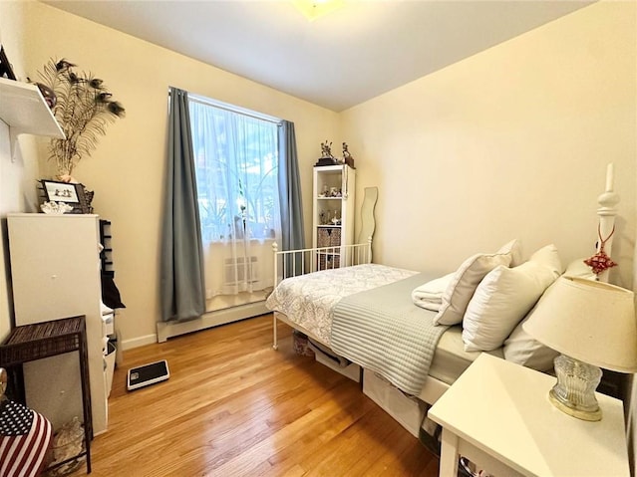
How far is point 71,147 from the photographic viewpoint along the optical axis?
1909mm

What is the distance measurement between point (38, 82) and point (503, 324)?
325 cm

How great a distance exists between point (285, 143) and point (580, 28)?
8.60 ft

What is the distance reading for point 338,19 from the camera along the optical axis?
6.26ft

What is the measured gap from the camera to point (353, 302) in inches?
65.8

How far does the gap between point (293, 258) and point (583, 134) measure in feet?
8.95

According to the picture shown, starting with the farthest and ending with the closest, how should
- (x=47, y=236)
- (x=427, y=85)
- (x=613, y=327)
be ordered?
(x=427, y=85) → (x=47, y=236) → (x=613, y=327)

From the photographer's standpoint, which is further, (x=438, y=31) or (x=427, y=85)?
(x=427, y=85)

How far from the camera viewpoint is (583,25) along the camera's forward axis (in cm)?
176

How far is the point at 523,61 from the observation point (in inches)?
79.5

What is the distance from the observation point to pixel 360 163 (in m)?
3.38

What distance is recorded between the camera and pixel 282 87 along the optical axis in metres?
2.95

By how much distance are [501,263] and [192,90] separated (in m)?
2.94

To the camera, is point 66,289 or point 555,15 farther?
point 555,15

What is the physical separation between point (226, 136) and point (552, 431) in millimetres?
3070

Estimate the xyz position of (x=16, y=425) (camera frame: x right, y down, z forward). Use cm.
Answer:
(-104, 64, 86)

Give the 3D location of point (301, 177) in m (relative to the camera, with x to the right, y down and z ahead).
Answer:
(-0.23, -0.82, 3.40)

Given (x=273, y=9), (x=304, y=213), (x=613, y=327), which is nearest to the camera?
(x=613, y=327)

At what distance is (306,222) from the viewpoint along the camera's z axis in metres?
3.52

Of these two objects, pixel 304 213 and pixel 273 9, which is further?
pixel 304 213

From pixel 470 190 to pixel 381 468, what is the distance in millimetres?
2244

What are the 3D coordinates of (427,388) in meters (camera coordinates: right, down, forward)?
(0.53, 0.73, 1.22)

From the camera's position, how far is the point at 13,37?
1.48 metres
